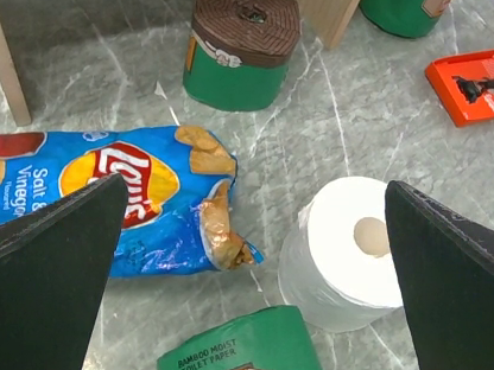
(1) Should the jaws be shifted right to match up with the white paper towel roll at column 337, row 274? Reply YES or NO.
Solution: YES
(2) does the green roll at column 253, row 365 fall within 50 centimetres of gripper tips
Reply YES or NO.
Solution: YES
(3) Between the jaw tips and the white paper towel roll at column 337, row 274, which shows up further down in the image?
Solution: the white paper towel roll at column 337, row 274
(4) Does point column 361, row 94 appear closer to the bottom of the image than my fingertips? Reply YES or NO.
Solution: NO
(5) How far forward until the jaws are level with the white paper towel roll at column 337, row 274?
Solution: around 6.2 centimetres
